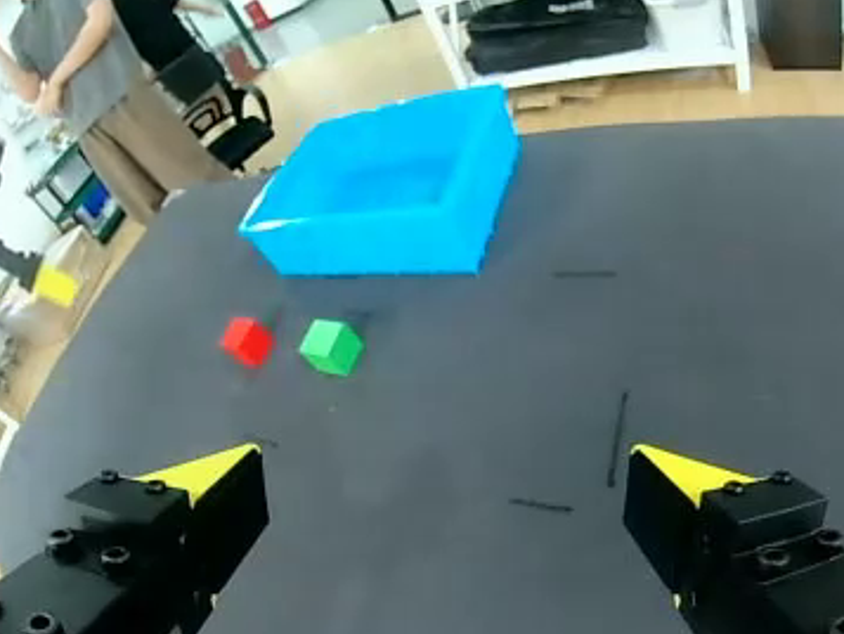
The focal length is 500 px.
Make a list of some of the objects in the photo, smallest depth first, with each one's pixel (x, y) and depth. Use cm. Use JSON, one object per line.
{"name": "green cube", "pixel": [329, 346], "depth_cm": 35.5}
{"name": "red cube", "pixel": [247, 339], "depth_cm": 40.3}
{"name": "blue plastic bin", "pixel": [419, 185], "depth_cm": 49.4}
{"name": "white metal shelf", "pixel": [653, 57], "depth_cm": 157.4}

